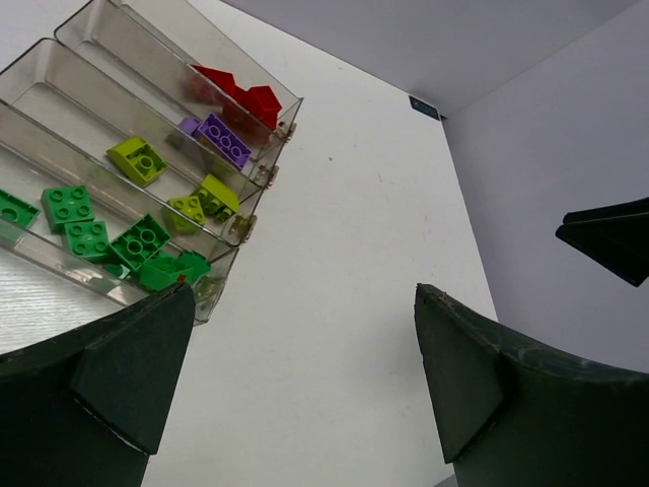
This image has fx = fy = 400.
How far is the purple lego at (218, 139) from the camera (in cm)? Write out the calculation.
Real size ≈ 6.3 cm
Endpoints: (202, 123), (244, 165)
Apparent size = sqrt((244 - 202)^2 + (165 - 123)^2) = 59 px
Depth = focal length * real size / apparent size = 400 * 6.3 / 59 = 42.7 cm
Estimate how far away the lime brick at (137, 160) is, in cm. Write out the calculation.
Real size ≈ 4.6 cm
Endpoints: (121, 143), (155, 179)
Apparent size = sqrt((155 - 121)^2 + (179 - 143)^2) = 50 px
Depth = focal length * real size / apparent size = 400 * 4.6 / 50 = 36.8 cm
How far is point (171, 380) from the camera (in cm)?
12.9
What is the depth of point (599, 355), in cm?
70.7
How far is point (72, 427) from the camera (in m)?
0.08
